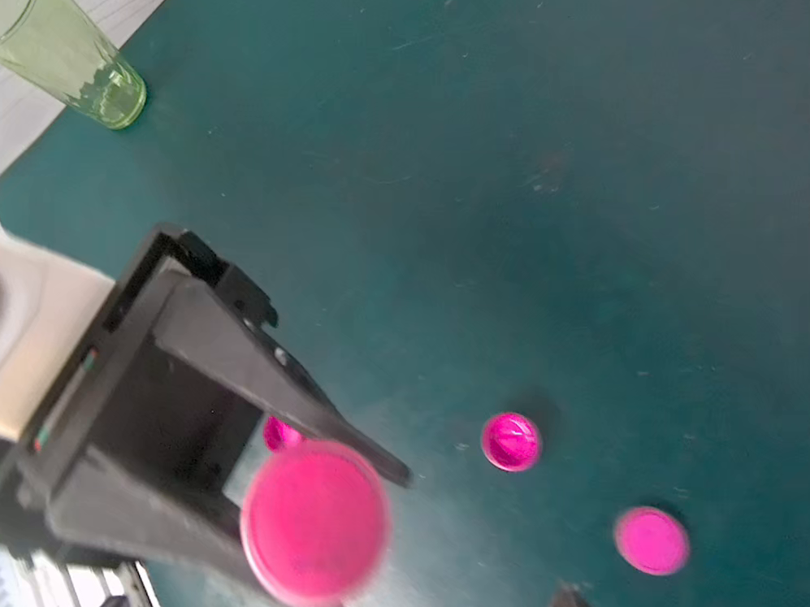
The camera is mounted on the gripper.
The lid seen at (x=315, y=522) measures 0.032 m across.
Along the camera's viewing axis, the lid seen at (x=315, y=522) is 0.117 m out.
